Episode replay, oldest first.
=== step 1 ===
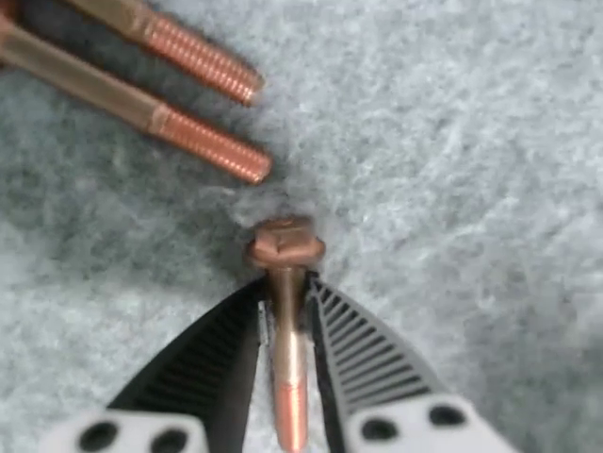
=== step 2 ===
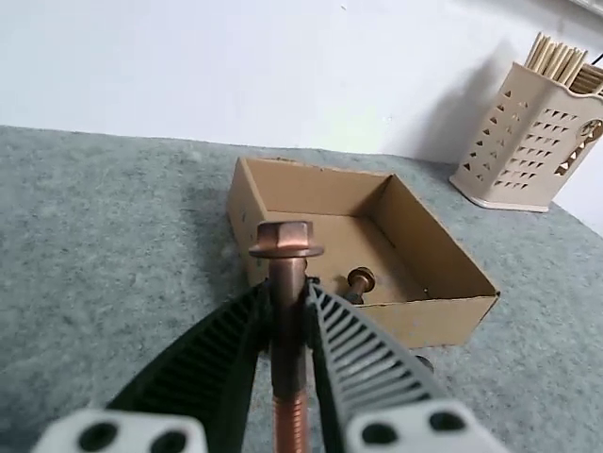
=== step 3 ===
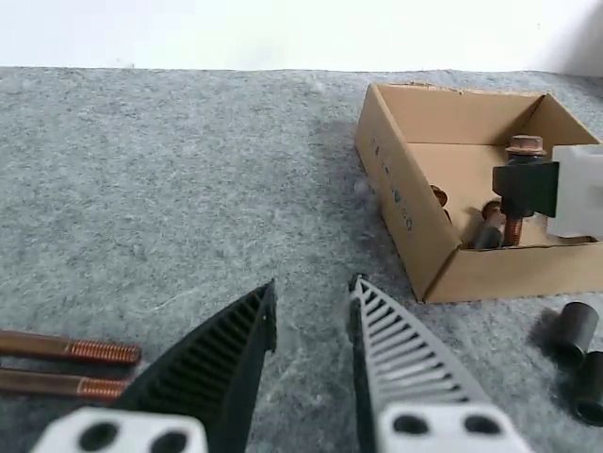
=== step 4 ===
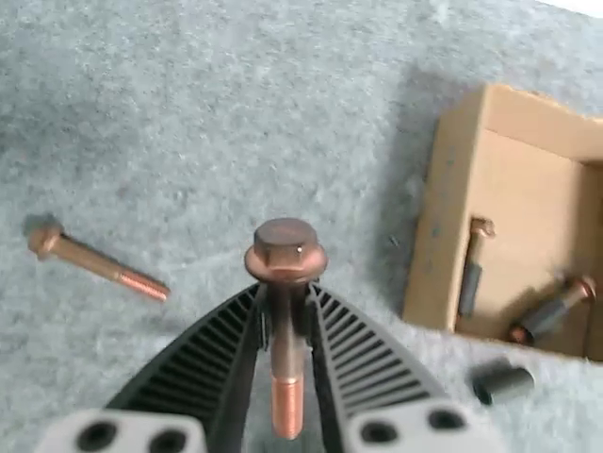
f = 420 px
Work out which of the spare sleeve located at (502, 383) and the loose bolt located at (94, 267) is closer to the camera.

loose bolt

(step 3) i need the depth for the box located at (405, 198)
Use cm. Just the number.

25.4

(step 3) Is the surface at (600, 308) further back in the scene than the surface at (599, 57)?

No.

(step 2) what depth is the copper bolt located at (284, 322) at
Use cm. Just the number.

11.4

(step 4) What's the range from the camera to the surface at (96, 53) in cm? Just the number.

25.0

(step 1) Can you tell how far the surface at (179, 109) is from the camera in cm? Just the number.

10.1

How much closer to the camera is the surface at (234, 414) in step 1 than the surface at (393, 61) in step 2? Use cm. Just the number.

38.9

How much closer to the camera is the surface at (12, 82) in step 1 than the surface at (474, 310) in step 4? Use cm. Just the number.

18.0

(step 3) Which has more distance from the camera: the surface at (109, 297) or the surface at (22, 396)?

surface at (109, 297)

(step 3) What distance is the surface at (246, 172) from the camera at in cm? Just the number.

30.0

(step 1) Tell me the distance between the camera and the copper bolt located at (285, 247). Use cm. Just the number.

11.0

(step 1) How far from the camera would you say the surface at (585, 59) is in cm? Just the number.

11.2

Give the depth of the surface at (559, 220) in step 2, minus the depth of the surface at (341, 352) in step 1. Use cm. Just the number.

47.6

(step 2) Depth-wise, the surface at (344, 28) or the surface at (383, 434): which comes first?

surface at (383, 434)

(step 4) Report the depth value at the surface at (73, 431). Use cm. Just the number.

7.2

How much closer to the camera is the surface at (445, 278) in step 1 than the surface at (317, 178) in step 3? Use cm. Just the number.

18.3

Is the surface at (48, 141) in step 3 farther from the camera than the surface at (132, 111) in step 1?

Yes.

